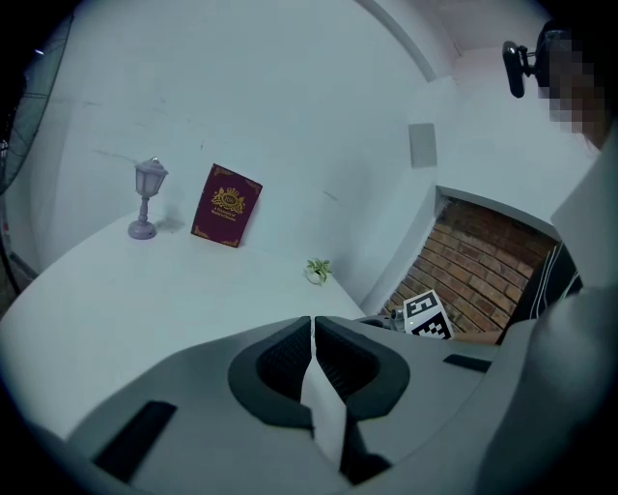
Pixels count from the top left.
Q: please estimate depth for the spot at (310, 262)
Use m. Answer in a sentence.
A: The spot at (310, 262) sits about 0.497m away.
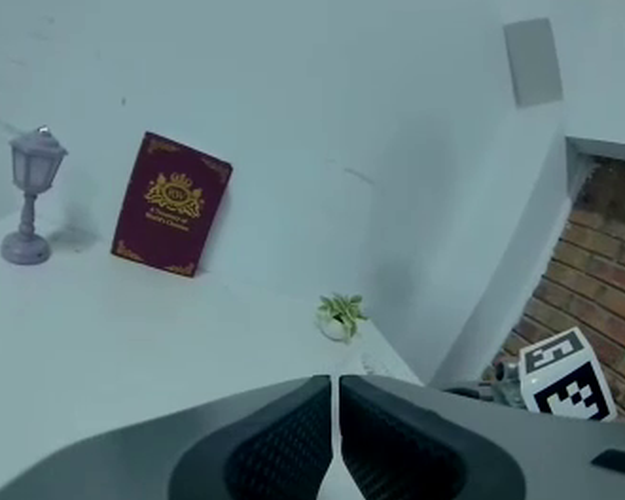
Q: please estimate depth for the spot at (381, 273)
Use m. Answer in a sentence.
A: The spot at (381, 273) sits about 0.700m away.
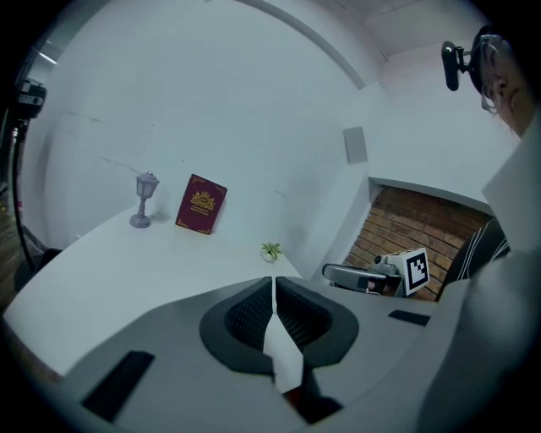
Q: please estimate depth for the spot at (155, 254)
Use m. Answer in a sentence.
A: The spot at (155, 254) sits about 0.276m away.
